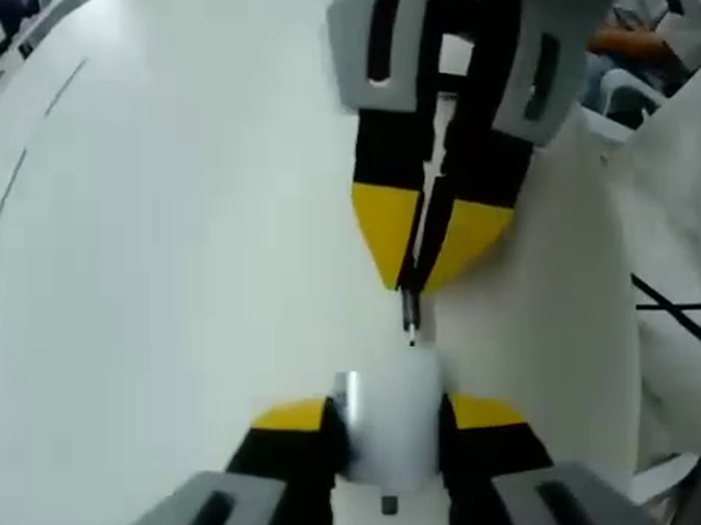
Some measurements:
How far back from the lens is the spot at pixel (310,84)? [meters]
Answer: 0.190 m
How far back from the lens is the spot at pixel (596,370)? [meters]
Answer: 0.117 m
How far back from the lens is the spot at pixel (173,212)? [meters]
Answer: 0.168 m
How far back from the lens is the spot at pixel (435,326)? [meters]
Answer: 0.134 m
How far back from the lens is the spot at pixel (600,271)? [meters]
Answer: 0.132 m
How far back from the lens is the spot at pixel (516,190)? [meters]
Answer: 0.094 m
